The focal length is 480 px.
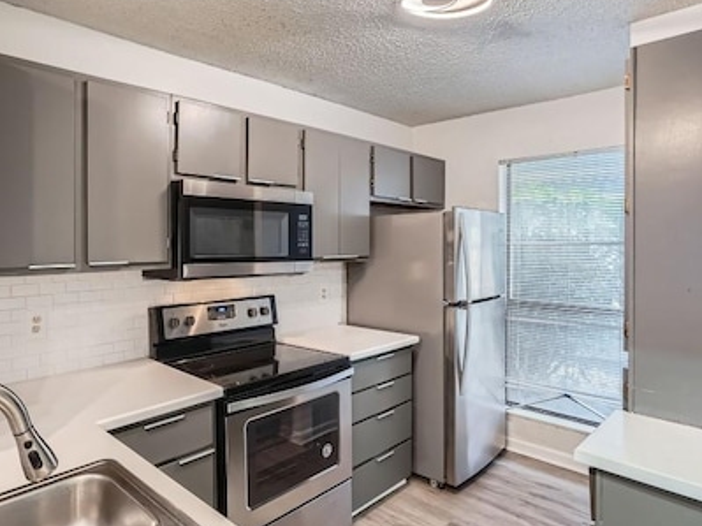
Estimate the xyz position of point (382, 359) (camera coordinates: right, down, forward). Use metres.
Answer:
(0.17, 0.57, 2.93)

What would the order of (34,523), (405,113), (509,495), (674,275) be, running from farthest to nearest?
1. (405,113)
2. (509,495)
3. (674,275)
4. (34,523)

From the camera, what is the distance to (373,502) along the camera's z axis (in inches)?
114

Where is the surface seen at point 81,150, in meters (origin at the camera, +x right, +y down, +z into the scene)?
(-1.11, -0.46, 1.85)

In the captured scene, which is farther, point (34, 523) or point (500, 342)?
point (500, 342)

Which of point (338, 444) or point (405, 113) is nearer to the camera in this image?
point (338, 444)

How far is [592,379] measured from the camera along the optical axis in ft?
11.1

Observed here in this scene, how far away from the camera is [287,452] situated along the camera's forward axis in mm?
2266

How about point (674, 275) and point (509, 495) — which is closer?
point (674, 275)

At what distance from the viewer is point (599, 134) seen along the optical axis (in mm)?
3193

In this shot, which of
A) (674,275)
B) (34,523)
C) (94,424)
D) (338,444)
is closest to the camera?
(34,523)

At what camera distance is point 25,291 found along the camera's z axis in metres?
1.95

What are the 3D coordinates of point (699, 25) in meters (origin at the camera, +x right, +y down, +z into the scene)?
(1.38, -0.96, 2.00)

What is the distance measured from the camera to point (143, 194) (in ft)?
6.71

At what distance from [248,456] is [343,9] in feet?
6.32

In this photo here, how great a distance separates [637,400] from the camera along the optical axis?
1.96m

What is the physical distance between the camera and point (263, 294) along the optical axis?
2.91 metres

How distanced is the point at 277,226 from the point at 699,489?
1.90 m

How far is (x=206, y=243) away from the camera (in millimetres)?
2197

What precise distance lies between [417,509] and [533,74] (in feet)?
8.50

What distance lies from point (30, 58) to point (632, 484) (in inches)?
107

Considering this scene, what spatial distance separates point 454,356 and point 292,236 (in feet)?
4.13

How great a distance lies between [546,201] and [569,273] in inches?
20.3
